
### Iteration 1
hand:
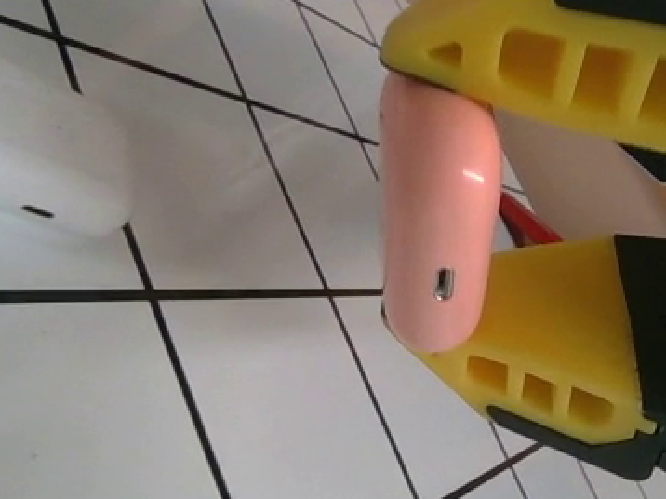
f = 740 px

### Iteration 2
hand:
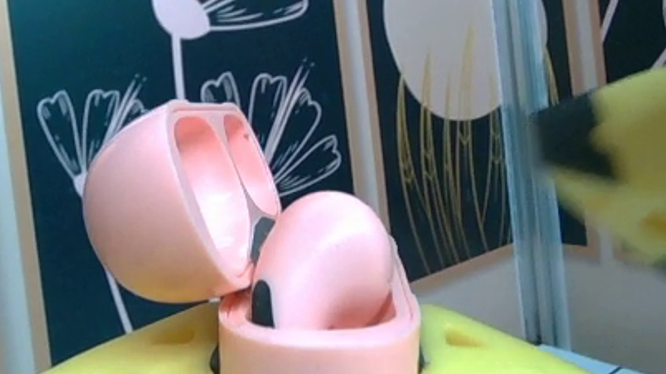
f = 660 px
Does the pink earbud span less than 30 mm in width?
Yes
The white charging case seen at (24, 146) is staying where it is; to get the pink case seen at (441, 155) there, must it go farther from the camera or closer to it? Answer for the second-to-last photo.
farther
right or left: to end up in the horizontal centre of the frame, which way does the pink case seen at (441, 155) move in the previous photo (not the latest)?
left
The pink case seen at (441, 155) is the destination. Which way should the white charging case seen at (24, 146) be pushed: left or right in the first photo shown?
right
